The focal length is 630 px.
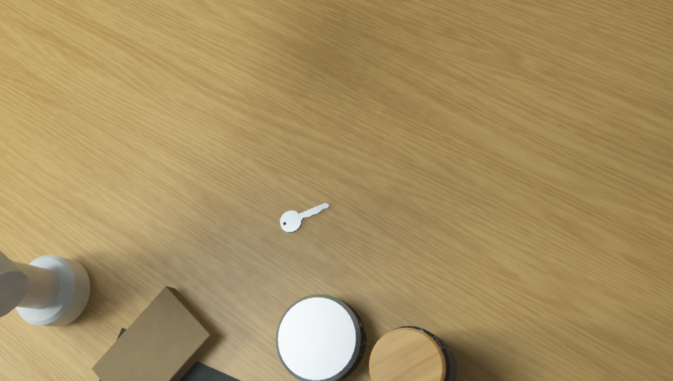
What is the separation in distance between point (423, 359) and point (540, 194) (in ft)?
0.741

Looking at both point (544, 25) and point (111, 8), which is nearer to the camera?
point (544, 25)

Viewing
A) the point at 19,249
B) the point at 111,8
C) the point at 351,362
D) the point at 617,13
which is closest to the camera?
the point at 351,362

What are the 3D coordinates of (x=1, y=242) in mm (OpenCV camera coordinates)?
(-406, 63, 765)

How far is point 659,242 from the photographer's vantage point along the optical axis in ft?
1.923

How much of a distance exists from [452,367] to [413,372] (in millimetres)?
58

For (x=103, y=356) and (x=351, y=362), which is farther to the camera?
(x=103, y=356)

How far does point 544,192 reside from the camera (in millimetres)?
624

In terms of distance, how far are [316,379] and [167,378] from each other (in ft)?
0.527

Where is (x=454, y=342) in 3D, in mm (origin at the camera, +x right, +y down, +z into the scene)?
(113, 146, 606)

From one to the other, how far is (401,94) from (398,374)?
31.7cm

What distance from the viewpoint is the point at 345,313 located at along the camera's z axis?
1.982 ft

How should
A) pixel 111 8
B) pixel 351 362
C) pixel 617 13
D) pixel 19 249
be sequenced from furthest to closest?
pixel 111 8 > pixel 19 249 > pixel 617 13 > pixel 351 362

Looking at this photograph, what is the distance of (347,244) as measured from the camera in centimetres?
65.9

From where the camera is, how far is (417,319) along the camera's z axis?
0.620 m

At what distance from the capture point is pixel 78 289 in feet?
2.279

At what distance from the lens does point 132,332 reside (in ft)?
2.182

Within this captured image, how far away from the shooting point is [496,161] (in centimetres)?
64.4

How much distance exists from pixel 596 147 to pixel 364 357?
0.310 metres

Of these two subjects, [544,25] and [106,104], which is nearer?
[544,25]

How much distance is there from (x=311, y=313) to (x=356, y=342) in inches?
2.07

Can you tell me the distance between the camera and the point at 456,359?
60.1 cm

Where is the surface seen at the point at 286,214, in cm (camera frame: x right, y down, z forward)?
(-5.4, 2.6, 68.1)
